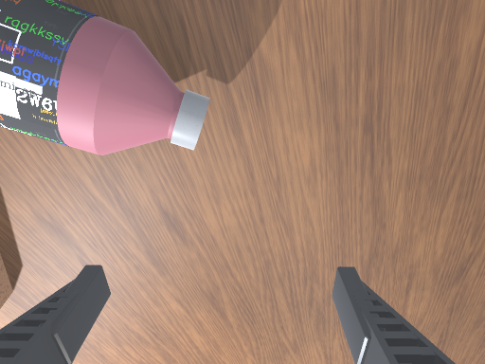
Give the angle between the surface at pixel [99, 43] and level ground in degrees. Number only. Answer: 54
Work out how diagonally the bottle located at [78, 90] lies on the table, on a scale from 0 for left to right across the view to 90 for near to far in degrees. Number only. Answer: 22
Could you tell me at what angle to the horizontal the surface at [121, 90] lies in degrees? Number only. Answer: 42
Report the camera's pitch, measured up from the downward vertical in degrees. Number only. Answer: 33
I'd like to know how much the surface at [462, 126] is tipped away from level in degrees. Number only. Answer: 0
